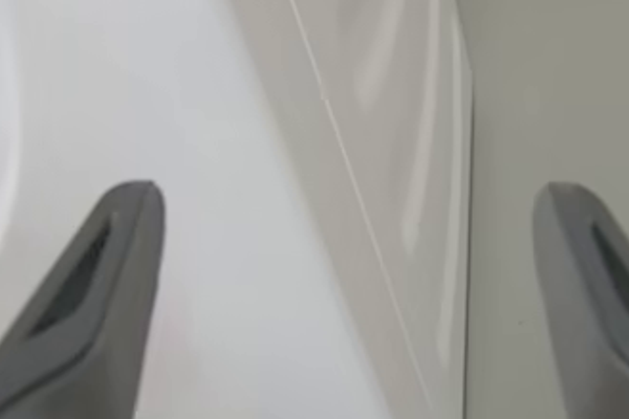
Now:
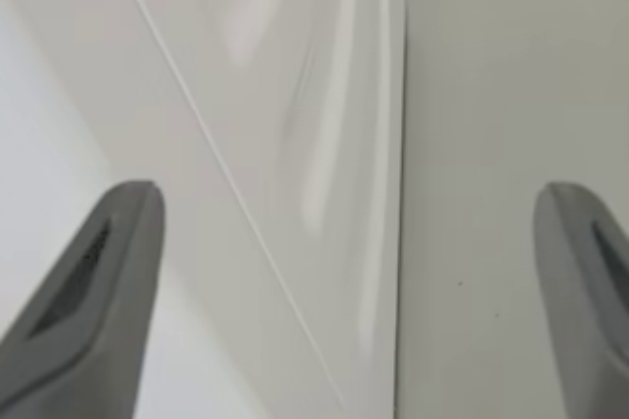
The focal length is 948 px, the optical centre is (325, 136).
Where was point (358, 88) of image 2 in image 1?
[440, 144]
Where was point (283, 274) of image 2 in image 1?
[392, 281]
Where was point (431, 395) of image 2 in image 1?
[496, 413]
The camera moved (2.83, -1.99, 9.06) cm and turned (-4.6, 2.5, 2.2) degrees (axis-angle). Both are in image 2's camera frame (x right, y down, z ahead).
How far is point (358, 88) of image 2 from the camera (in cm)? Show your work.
In image 1: (440, 144)
Lens distortion: small
Without the rotation = (440, 144) rotated by (4.6, -2.5, -2.2) degrees = (397, 64)
Parallax in x = 397 - 358 = 39 px
Pixels from centre = 397 - 325 = 72 px
Depth = (focal length * move right - pixels from centre * move ahead) / parallax = (948 * 2.83 - 72 * 9.06) / 39 = (2682.84 - 652.32) / 39 = 2030.52 / 39 = 52.1 cm
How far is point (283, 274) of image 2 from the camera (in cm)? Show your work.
In image 1: (392, 281)
Lens distortion: small
Without the rotation = (392, 281) rotated by (4.6, -2.5, -2.2) degrees = (354, 202)
Parallax in y = 202 - 274 = -72 px
Pixels from centre = 202 - 136 = 66 px
Depth = (focal length * move down - pixels from centre * move ahead) / parallax = (948 * (-1.99) - 66 * 9.06) / (-72) = (-1886.52 - 597.96) / (-72) = -2484.48 / (-72) = 34.5 cm
